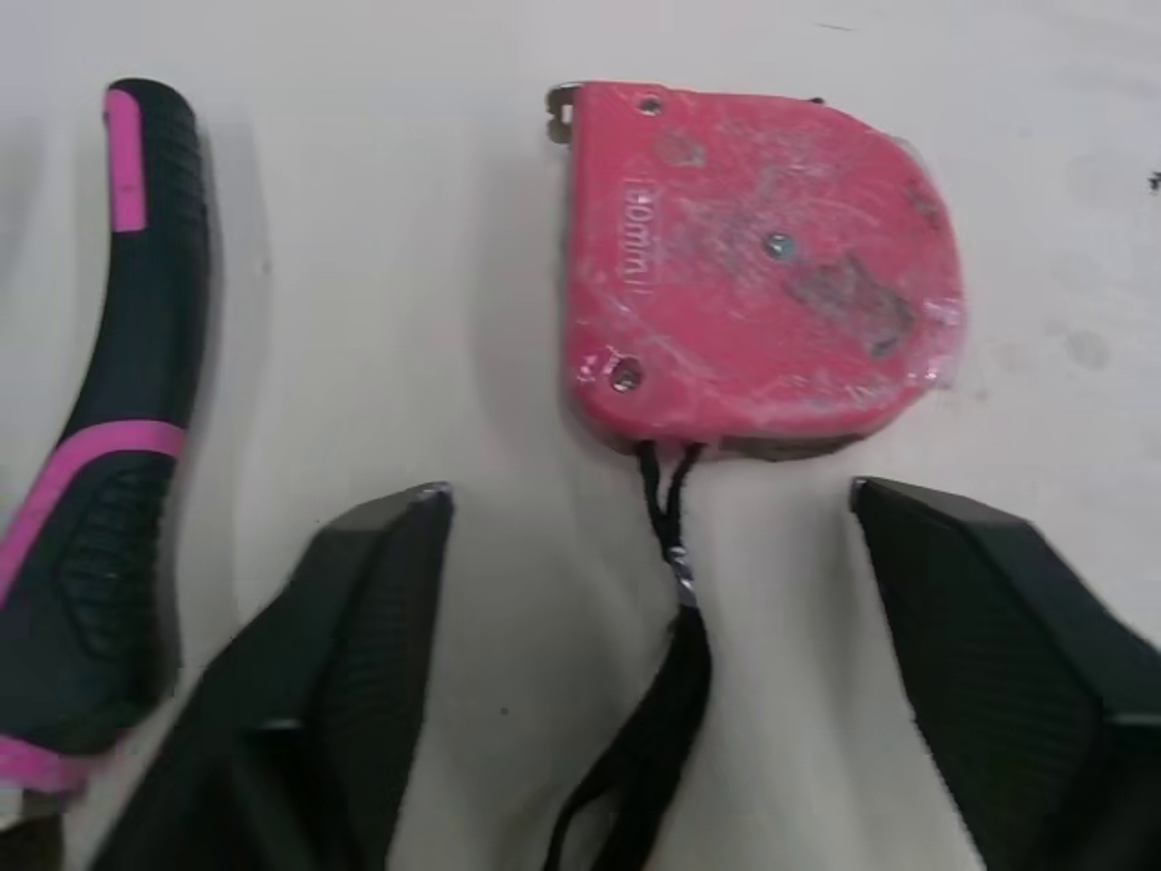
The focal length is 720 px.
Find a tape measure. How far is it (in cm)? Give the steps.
Location: (751, 265)
Opposite edges: (566, 267), (956, 251)
Span in the image = √((956 − 566)² + (267 − 251)²) = 390 px
Actual span ≈ 6.1 cm
Distance = focal length × actual span ÷ span in the image = 720 × 6.1 ÷ 390 = 11.3 cm
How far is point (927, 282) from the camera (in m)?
0.11
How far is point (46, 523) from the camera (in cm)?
8.7
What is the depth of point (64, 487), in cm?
8.9
